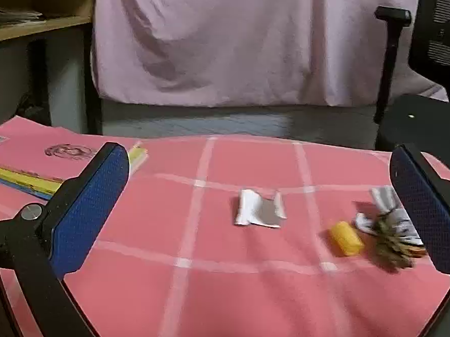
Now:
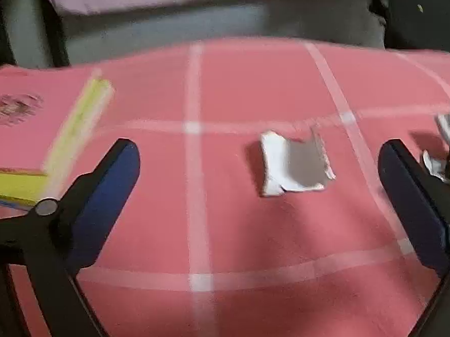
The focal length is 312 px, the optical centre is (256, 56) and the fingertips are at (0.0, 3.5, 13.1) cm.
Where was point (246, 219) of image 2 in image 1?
[220, 234]
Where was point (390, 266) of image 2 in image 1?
[313, 276]
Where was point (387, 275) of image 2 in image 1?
[309, 280]
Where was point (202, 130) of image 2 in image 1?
[206, 186]
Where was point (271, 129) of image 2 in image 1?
[251, 189]
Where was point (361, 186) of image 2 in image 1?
[305, 229]
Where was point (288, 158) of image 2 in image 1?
[257, 206]
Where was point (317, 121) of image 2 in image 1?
[287, 189]
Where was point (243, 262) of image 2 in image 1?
[212, 255]
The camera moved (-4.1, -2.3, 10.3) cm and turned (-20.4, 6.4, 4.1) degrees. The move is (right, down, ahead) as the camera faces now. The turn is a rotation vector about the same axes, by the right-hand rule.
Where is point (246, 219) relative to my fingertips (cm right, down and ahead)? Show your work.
In image 1: (220, 234)
Lens distortion: too large to triangulate
Depth ≈ 14.2 cm
Right of the camera ≈ -0.5 cm
Down from the camera ≈ 8.3 cm
From the fingertips = (right, down, depth) - fingertips = (-0.5, 8.3, 14.2) - (0.0, 3.5, 13.1) = (-0.5, 4.8, 1.1) cm
Between the fingers? no
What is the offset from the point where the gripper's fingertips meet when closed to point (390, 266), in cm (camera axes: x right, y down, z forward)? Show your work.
In image 1: (313, 276)
Lens distortion: large, but it mostly cancels out here
Corrected for the turn = (313, 276) rotated by (20.4, -6.4, -4.1) degrees = (281, 134)
Shift in y = 134 - 266 = -132 px
Pixels from centre = 134 - 56 = 78 px
Depth = (focal length · move down - pixels from centre · move ahead) / shift = (312 · (-2.3) - 78 · 10.3) / (-132) = (-717.6 - 803.4) / (-132) = -1521 / (-132) = 11.5 cm
Right of the camera ≈ 6.5 cm
Down from the camera ≈ 10.2 cm
From the fingertips = (right, down, depth) - fingertips = (6.5, 10.2, 11.5) - (0.0, 3.5, 13.1) = (6.5, 6.7, -1.6) cm
Between the fingers? no
